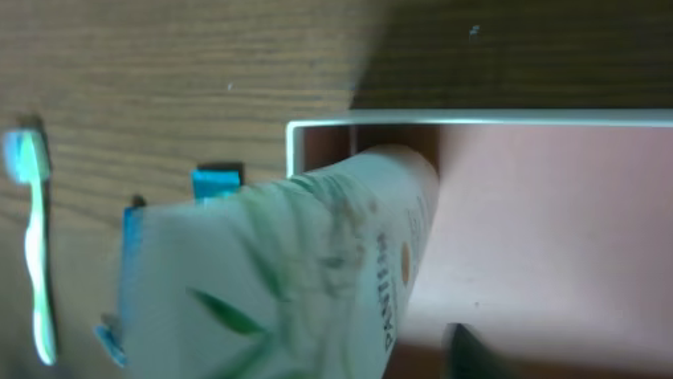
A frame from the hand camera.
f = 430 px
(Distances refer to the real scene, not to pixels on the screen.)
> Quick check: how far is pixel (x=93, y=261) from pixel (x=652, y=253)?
36.0 cm.
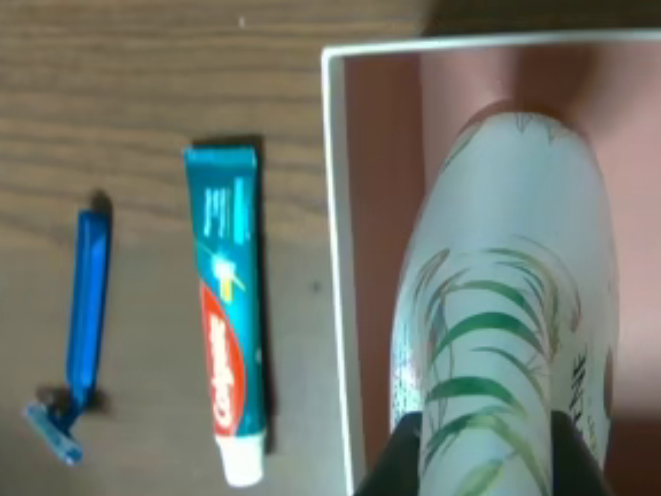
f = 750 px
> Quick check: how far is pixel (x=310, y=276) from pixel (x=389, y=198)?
8.7 cm.
